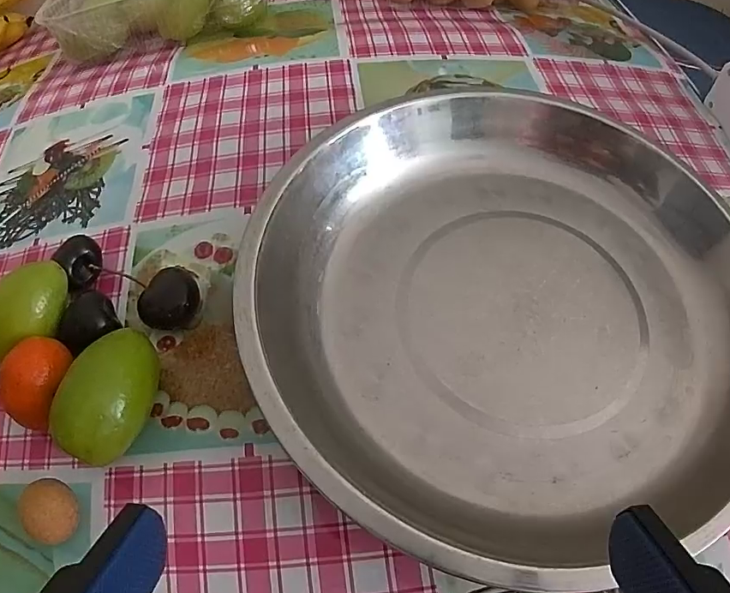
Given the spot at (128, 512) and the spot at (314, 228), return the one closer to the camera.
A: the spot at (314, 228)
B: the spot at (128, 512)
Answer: B
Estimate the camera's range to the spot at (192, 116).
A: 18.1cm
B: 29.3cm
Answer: B
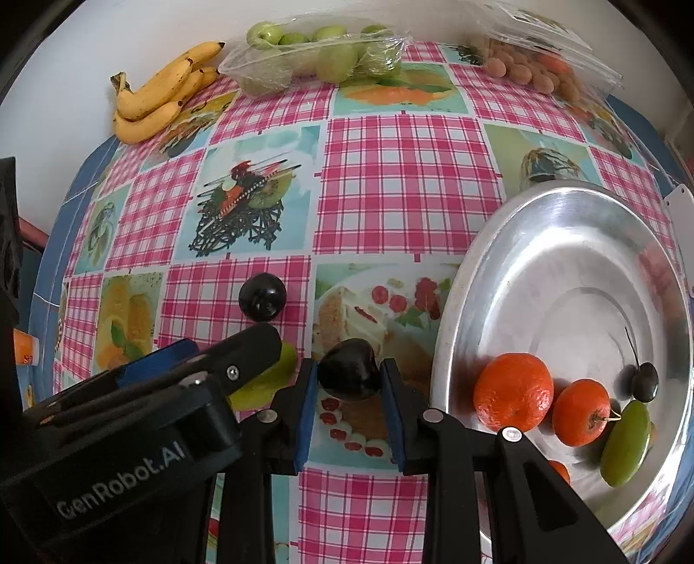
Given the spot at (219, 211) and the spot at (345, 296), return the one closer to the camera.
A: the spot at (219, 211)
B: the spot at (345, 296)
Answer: B
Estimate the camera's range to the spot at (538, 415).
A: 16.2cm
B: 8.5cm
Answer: B
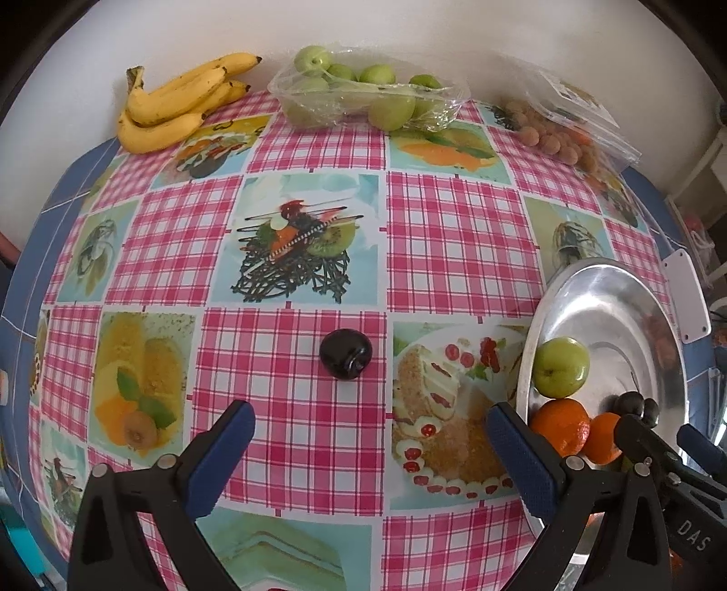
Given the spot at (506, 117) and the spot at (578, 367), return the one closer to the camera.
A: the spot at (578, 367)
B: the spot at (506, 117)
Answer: A
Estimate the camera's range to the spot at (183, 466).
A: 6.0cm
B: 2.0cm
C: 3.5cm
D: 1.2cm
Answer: A
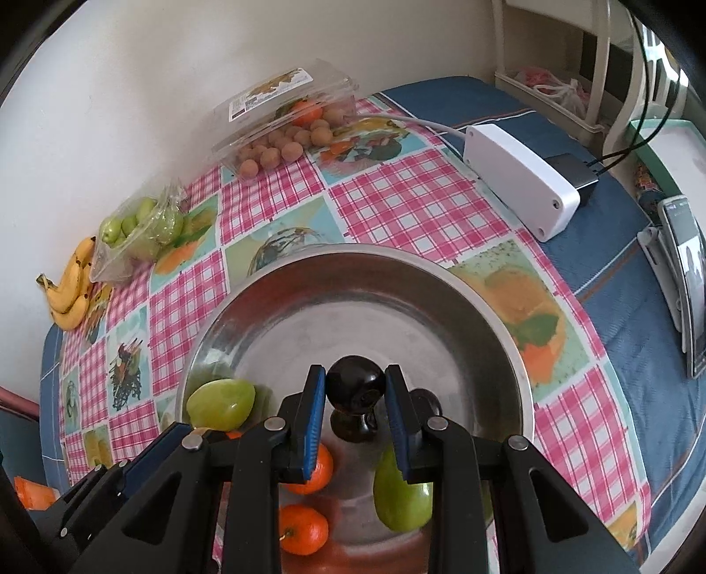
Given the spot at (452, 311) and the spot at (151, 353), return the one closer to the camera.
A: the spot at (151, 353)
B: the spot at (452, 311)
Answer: B
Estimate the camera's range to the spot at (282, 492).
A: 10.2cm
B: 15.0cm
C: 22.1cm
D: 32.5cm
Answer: B
